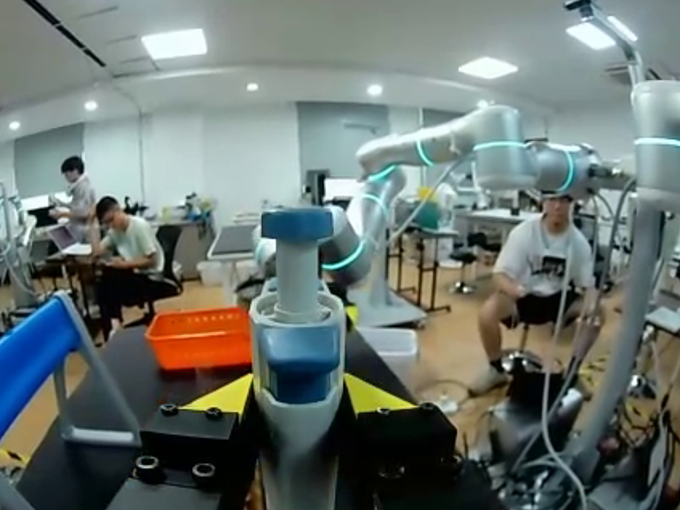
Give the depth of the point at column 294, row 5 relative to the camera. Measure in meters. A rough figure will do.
Somewhere near 2.25 meters.
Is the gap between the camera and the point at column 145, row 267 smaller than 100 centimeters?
nope
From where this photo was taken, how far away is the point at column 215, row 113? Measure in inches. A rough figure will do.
Maybe 191 inches.
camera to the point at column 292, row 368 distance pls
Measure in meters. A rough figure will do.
The point at column 292, row 368 sits about 0.08 meters away.
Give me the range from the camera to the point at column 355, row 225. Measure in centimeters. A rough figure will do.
Roughly 80 centimeters from the viewpoint.
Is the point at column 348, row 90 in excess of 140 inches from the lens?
yep
